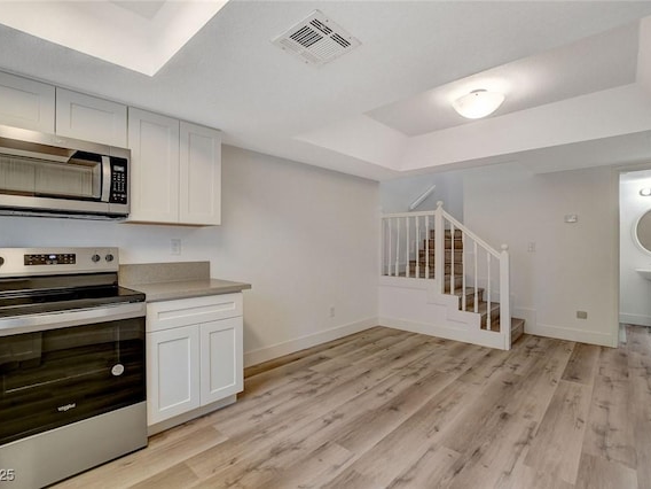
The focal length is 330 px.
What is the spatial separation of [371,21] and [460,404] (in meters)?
2.68

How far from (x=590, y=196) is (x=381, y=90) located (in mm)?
3733

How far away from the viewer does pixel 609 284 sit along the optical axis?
4163mm

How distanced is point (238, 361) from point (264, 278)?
1106mm

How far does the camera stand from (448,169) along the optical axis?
4.19 m

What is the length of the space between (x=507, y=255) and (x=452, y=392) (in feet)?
6.55

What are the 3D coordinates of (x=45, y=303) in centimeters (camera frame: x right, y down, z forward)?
(-146, 31, 166)

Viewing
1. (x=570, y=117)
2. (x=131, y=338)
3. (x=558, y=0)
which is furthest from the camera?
(x=570, y=117)

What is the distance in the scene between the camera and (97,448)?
1.82m

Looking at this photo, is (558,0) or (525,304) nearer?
(558,0)

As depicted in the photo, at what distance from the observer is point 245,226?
10.9ft

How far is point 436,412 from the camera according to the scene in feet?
8.20

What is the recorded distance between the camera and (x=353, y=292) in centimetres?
466

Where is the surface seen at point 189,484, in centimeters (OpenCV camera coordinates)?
(-72, 126, 171)

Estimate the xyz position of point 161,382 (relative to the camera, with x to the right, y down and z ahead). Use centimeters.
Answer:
(-107, 90, 210)

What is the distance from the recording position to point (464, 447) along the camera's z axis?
2.09 m

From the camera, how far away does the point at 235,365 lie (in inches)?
98.9

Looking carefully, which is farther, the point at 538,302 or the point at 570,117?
the point at 538,302

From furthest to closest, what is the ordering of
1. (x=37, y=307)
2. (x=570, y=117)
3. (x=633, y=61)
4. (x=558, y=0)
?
(x=570, y=117), (x=633, y=61), (x=37, y=307), (x=558, y=0)

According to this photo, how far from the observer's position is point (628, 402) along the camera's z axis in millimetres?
2703

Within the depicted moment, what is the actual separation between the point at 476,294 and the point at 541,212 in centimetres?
155

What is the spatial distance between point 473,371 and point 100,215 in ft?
11.4

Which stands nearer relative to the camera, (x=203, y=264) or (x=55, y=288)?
(x=55, y=288)
